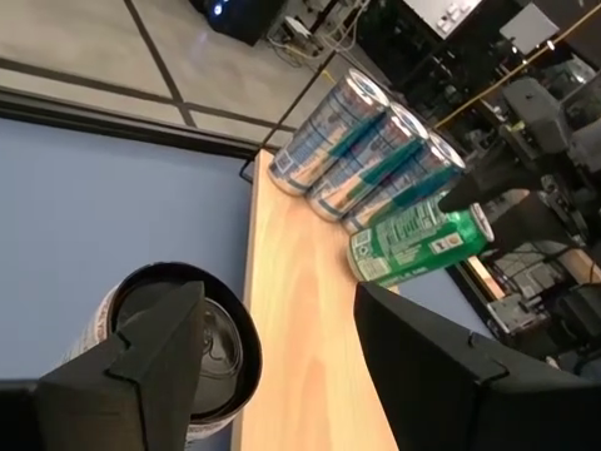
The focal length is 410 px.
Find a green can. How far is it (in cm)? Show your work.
Position in the image: (421, 238)
Edges: (352, 265), (483, 215)
Apparent span = sqrt((483 - 352)**2 + (265 - 215)**2) = 140 px
Real span ~ 13.0 cm
Distance from the camera = focal length * real span / apparent span = 410 * 13.0 / 140 = 38.1 cm
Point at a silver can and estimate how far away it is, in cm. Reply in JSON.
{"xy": [229, 345], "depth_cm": 13.3}
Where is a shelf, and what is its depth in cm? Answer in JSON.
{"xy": [308, 312], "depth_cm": 35.7}
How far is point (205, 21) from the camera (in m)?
2.90
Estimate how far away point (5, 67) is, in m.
1.51
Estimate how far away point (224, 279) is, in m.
0.36
